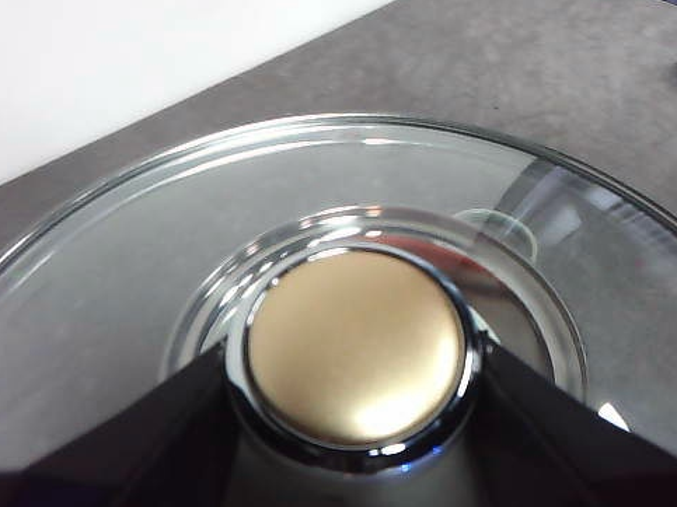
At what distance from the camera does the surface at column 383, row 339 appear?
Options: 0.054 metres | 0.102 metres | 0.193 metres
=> 0.102 metres
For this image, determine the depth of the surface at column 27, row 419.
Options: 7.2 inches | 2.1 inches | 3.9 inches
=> 7.2 inches
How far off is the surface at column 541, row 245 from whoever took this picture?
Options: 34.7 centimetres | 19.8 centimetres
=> 19.8 centimetres
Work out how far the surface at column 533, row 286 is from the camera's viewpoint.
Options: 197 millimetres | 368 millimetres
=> 197 millimetres
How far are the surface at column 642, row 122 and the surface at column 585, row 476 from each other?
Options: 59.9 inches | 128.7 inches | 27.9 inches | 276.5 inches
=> 27.9 inches
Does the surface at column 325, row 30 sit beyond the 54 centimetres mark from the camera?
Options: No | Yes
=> Yes
